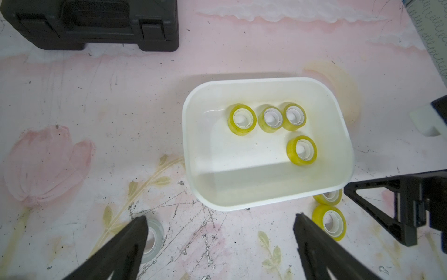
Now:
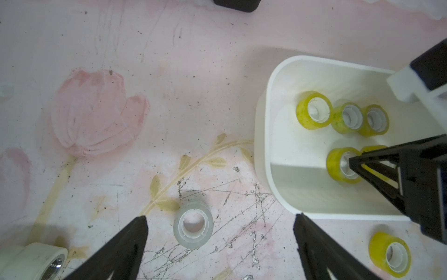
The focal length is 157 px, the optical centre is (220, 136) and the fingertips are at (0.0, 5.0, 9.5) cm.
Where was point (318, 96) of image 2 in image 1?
[241, 107]
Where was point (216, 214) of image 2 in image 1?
[167, 227]
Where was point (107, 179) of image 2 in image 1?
[62, 220]
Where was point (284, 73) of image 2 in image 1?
[201, 97]
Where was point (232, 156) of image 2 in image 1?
[176, 172]
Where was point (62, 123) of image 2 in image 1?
[14, 180]
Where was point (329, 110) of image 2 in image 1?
[252, 116]
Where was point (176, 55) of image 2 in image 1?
[114, 99]
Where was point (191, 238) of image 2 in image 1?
[144, 254]
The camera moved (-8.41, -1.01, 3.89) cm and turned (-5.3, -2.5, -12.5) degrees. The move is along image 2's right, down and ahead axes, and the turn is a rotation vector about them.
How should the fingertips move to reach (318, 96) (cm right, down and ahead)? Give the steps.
In image 1: (241, 107)
Lens distortion: small
Corrected for the turn = (241, 107) rotated by (5.3, 2.5, 12.5) degrees = (256, 98)
Disparity in x = 256 - 318 = -62 px
Pixels from centre = 256 - 220 = 36 px
Depth = (focal length * move right - pixels from centre * move ahead) / disparity = (157 * (-8.41) - 36 * 3.89) / (-62) = (-1320.37 - 140.04) / (-62) = -1460.41 / (-62) = 23.6 cm
Right of the camera ~ 14.8 cm
Down from the camera ~ -5.6 cm
Offset = (right, down, depth) - fingertips = (14.8, -5.6, 23.6) - (0.0, 5.0, 9.5) = (14.8, -10.6, 14.1) cm
Between the fingers? no
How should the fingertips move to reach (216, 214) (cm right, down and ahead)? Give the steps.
In image 1: (167, 227)
Lens distortion: small
Corrected for the turn = (167, 227) rotated by (5.3, 2.5, 12.5) degrees = (161, 196)
Disparity in x = 161 - 216 = -55 px
Pixels from centre = 161 - 220 = -59 px
Depth = (focal length * move right - pixels from centre * move ahead) / disparity = (157 * (-8.41) - (-59) * 3.89) / (-55) = (-1320.37 - (-229.51)) / (-55) = -1090.86 / (-55) = 19.8 cm
Right of the camera ~ -0.6 cm
Down from the camera ~ 9.2 cm
Offset = (right, down, depth) - fingertips = (-0.6, 9.2, 19.8) - (0.0, 5.0, 9.5) = (-0.6, 4.2, 10.3) cm
Between the fingers? no
